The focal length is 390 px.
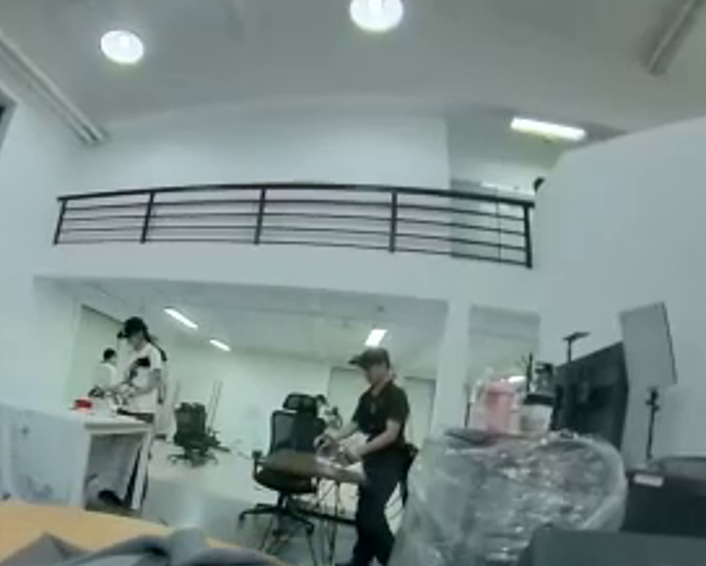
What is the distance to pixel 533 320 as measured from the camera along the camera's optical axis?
4.375 meters

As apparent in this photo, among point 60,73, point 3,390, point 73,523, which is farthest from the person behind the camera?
point 60,73

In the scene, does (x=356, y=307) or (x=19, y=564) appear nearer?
(x=19, y=564)

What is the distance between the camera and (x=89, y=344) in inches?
219.73

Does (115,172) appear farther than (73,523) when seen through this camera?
Yes

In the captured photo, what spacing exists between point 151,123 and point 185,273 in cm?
267.6

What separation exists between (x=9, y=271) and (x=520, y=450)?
18.090ft

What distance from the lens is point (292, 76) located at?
5.158 metres

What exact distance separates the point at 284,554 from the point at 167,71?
6.100 metres

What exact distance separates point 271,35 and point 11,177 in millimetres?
3930

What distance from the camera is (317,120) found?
17.174 feet

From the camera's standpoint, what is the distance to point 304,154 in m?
5.045

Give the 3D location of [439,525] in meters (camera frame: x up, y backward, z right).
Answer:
(-0.659, -1.051, 0.294)

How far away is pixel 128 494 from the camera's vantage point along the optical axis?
7.960 feet

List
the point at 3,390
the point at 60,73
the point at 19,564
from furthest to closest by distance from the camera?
the point at 60,73
the point at 3,390
the point at 19,564

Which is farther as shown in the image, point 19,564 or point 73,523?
point 73,523

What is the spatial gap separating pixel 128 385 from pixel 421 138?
4437 millimetres

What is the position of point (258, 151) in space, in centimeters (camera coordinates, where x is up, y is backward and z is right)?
(172.0, -505.5, -112.2)

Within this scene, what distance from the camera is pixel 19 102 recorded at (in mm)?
3829

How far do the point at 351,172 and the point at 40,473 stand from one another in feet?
14.810

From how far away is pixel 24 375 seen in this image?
13.041 feet

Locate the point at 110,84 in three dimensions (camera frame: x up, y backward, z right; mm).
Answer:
(3226, -5024, -3303)

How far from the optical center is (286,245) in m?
4.453
